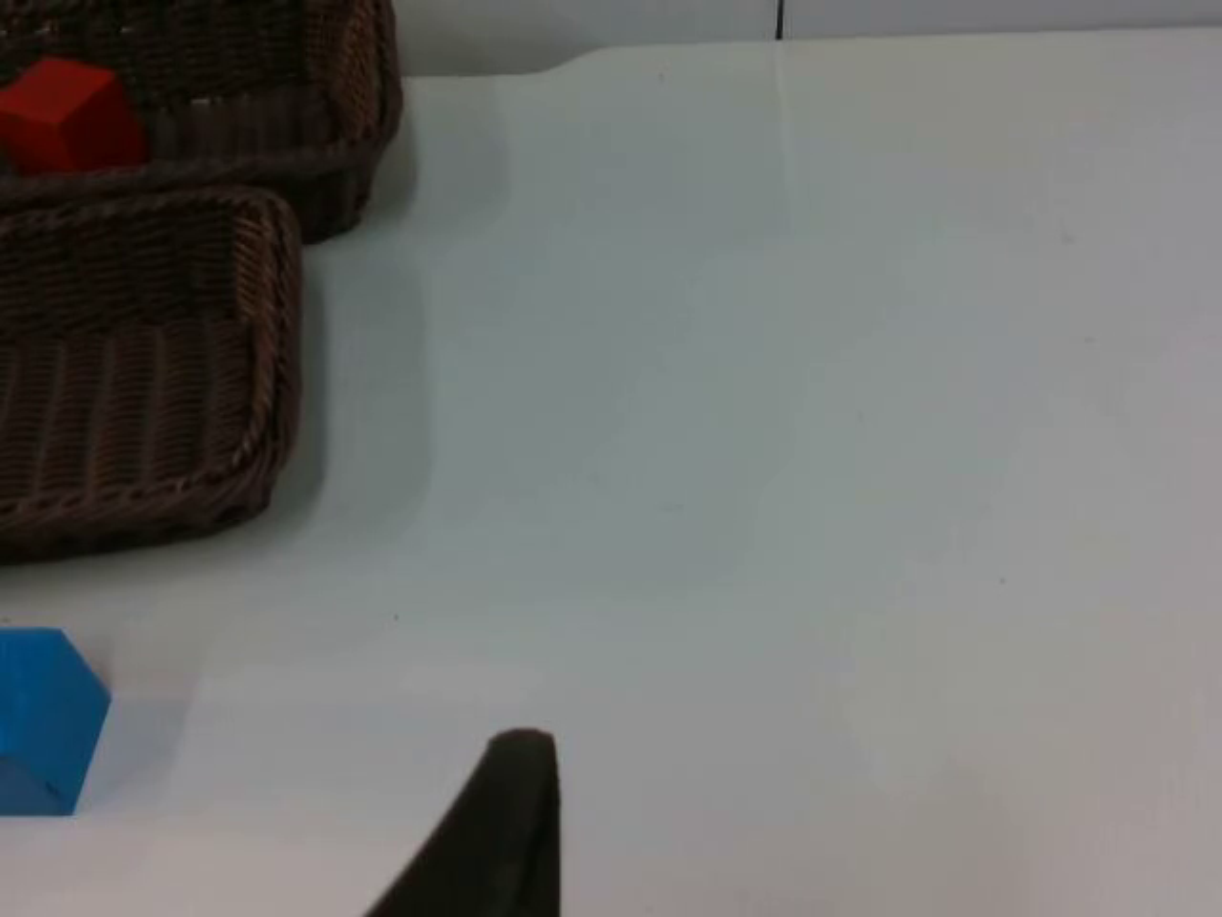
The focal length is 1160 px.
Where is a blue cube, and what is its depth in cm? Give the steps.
Pixel: (44, 715)
Edge pixels: (55, 629), (55, 814)
Apparent span = 814 - 629 = 185 px
True span ~ 6.6 cm
Distance = focal length * true span / apparent span = 1160 * 6.6 / 185 = 41.4 cm
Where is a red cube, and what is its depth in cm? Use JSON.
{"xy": [71, 115], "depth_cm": 58.4}
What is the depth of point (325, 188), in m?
0.579
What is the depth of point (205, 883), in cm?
39.9
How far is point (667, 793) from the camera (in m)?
0.410
